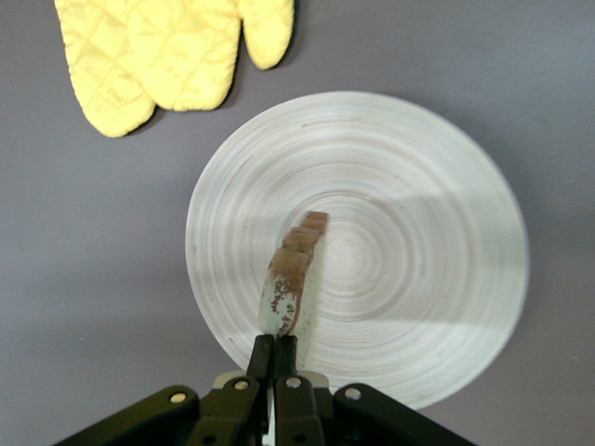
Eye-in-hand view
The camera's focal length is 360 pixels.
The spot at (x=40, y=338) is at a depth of 513 mm.
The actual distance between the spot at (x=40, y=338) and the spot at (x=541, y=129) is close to 658 mm.
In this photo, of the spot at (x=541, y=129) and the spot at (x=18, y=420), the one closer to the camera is the spot at (x=541, y=129).
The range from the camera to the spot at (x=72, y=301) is 478 mm.
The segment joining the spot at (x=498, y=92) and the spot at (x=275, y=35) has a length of 191 mm.
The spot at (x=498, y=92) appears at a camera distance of 289 mm.
